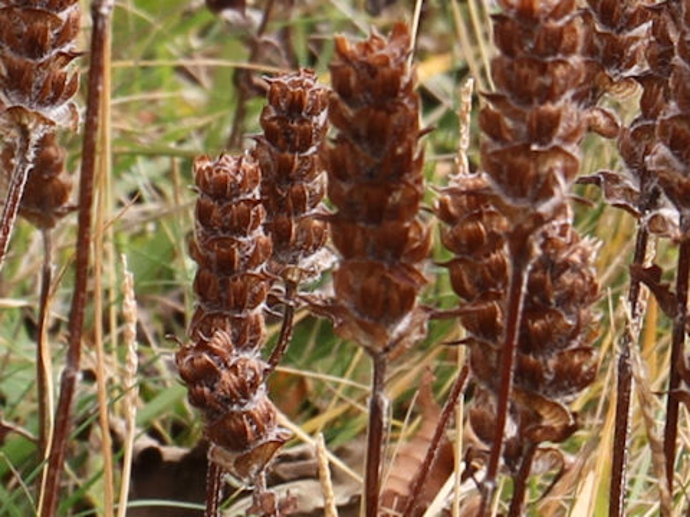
The z-distance from the camera to the dried flower stalk at pixel (x=295, y=185) is 0.307m.
The seed pod at pixel (x=377, y=194) lies at roughly 0.259m from the camera.
Out of the point at (x=298, y=217) and the point at (x=396, y=96), closest to the camera is the point at (x=396, y=96).
Relative to the camera, the brown dried spike at pixel (x=230, y=319) sits at a depth of 0.295m.
Between the point at (x=316, y=114) and the point at (x=397, y=147), the object deeper in the scene is the point at (x=316, y=114).
